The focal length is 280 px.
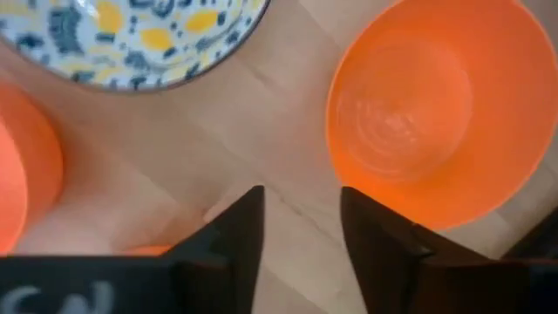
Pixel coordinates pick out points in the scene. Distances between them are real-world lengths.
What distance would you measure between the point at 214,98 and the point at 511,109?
179 mm

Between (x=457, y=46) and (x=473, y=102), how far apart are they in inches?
1.50

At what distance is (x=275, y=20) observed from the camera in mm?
171

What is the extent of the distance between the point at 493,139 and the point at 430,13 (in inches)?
3.38

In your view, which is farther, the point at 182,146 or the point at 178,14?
the point at 182,146

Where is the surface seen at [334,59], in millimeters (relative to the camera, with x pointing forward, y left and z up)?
(177, -35, 61)

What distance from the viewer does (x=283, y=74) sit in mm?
177

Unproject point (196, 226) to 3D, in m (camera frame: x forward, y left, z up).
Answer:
(0.194, 0.057, -0.048)

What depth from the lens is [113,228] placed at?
0.191 m

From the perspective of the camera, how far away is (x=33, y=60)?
11.3 cm

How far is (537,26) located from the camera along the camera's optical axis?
5.43 inches

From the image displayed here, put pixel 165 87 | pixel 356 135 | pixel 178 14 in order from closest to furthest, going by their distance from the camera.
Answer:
1. pixel 165 87
2. pixel 178 14
3. pixel 356 135

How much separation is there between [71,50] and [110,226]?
11.8 centimetres

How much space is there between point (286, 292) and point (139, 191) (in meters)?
0.128

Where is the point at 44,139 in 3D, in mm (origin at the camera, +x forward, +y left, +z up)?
(153, 128, 9)

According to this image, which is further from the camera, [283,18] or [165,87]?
[283,18]

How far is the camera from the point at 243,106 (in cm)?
18.0

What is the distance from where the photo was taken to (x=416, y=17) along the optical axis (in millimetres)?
163

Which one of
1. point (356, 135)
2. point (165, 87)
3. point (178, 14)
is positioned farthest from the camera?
point (356, 135)

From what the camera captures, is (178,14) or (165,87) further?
(178,14)

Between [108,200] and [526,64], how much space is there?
26.3 centimetres

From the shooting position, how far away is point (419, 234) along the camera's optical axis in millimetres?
68

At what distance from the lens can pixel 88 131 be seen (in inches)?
6.97
